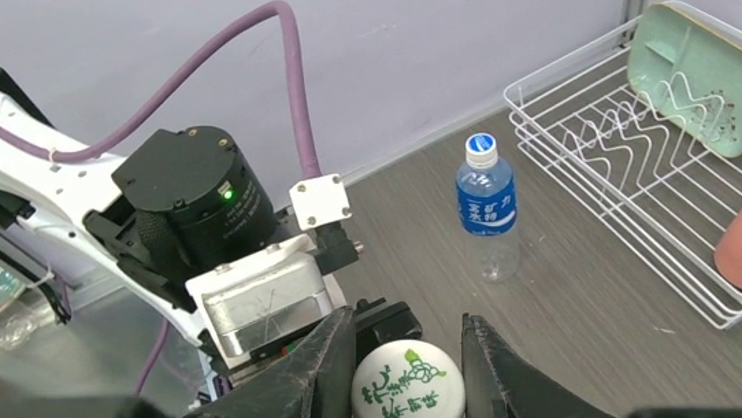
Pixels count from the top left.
To put the bottle at (483, 178) dead centre, is aiming the camera a bit more to the right the correct fix?

Yes

A laser rangefinder at the camera fires one pulse that strikes both the bottle at (483, 178) and the white cap at (408, 384). Does the reflection off the bottle at (483, 178) come back later?

Yes

